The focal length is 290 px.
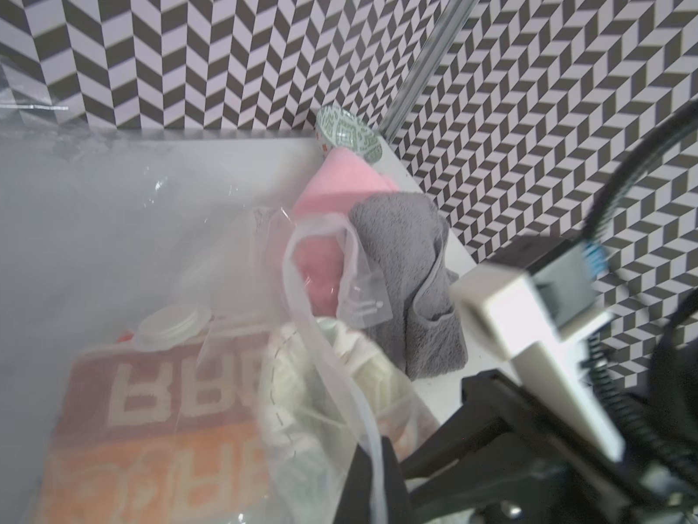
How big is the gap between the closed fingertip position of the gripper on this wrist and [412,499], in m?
0.07

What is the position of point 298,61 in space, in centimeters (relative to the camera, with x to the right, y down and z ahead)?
(-7.5, -28.0, 44.4)

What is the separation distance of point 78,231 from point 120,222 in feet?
0.12

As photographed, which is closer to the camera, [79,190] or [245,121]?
[79,190]

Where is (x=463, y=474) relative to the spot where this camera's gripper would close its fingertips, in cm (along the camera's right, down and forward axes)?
(5.1, 3.5, 3.3)

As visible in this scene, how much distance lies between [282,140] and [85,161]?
10.67 inches

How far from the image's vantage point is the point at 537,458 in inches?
4.73

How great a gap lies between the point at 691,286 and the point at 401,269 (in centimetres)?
49.2

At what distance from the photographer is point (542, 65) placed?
0.51m

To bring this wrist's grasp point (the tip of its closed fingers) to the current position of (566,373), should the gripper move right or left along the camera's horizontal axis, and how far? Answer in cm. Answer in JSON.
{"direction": "right", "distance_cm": 8.6}

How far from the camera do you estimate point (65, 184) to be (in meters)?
0.30

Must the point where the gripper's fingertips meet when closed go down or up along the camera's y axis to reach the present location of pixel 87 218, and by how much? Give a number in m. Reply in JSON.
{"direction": "up", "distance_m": 0.093}

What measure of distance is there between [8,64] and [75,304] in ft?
0.67

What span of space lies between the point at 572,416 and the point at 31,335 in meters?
0.36

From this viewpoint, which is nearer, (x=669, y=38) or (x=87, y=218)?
(x=87, y=218)

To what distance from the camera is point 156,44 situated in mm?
316

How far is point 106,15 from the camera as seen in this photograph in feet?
0.90

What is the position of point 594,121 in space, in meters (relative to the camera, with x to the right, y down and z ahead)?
(0.399, -0.214, 0.483)

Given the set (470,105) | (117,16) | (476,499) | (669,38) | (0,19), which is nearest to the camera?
(476,499)

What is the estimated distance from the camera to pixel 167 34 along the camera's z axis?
31.6 cm

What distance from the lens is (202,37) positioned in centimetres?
33.9

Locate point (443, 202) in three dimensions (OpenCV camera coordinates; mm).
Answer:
(225, -131, 701)

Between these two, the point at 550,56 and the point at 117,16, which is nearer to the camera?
the point at 117,16

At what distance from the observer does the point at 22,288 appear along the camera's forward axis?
236 mm

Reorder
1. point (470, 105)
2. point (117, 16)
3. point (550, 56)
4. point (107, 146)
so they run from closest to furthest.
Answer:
point (117, 16), point (107, 146), point (550, 56), point (470, 105)

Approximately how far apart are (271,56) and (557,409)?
475 millimetres

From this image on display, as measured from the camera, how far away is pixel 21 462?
7.47 inches
